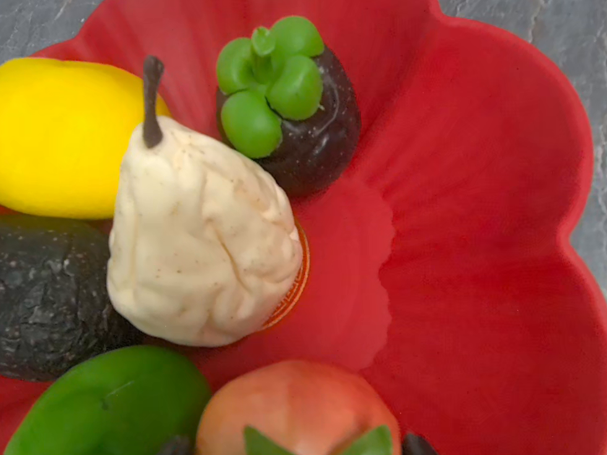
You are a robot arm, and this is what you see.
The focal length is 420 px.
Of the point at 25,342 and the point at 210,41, the point at 210,41 is lower.
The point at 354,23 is three centimetres above the counter.
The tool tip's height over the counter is seven centimetres.
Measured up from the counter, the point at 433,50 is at four centimetres.
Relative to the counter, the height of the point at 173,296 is six centimetres.
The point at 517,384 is four centimetres above the counter.
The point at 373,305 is zero centimetres above the counter.
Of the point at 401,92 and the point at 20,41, the point at 20,41 is lower.
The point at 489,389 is three centimetres above the counter.
